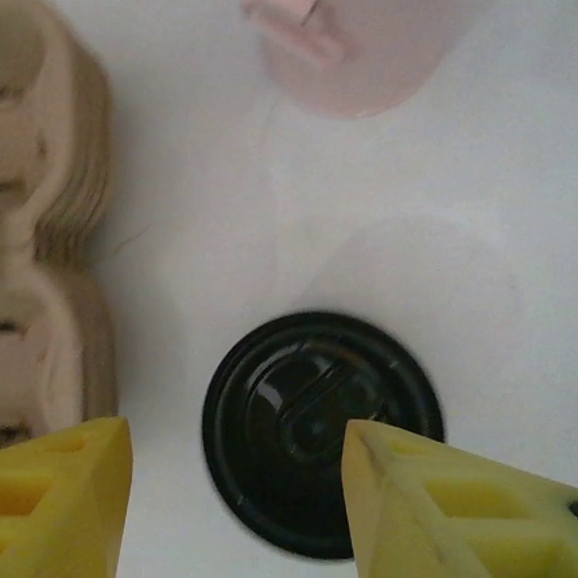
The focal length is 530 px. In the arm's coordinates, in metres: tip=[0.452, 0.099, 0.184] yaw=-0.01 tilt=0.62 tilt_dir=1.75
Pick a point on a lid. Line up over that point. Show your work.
Lid: at (309, 372)
Where the gripper would land: (278, 382)
Gap right in the image ≈ 0.012 m
Gap up in the image ≈ 0.003 m
Image right, in the arm's axes = (cos(yaw), sin(yaw)) = (cos(-0.01), sin(-0.01)) = (1.000, -0.010)
Image up, in the arm's axes = (-sin(yaw), cos(yaw)) = (0.010, 1.000)
Move = gap right · image right + gap up · image up = 0.012 · (1.000, -0.010) + 0.003 · (0.010, 1.000) = (0.012, 0.003) m
Target = tip + move = (0.452, 0.099) + (0.012, 0.003) = (0.464, 0.102) m
Distance to move = √(0.012² + 0.003²) = 0.012 m
Lined up before the move (within 0.02 m)? 0.012 < 0.02, so yes
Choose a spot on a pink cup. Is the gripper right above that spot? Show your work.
Pink cup: at (355, 38)
Where the gripper would land: (278, 382)
Gap right in the image ≈ 0.031 m
Gap up in the image ≈ 0.123 m
Image right, in the arm's axes = (cos(yaw), sin(yaw)) = (cos(-0.01), sin(-0.01)) = (1.000, -0.010)
Image up, in the arm's axes = (-sin(yaw), cos(yaw)) = (0.010, 1.000)
Move = gap right · image right + gap up · image up = 0.031 · (1.000, -0.010) + 0.123 · (0.010, 1.000) = (0.032, 0.123) m
Target = tip + move = (0.452, 0.099) + (0.032, 0.123) = (0.484, 0.222) m
Distance to move = √(0.032² + 0.123²) = 0.127 m
Lined up (within 0.02 m)? 0.127 ≥ 0.02, so no
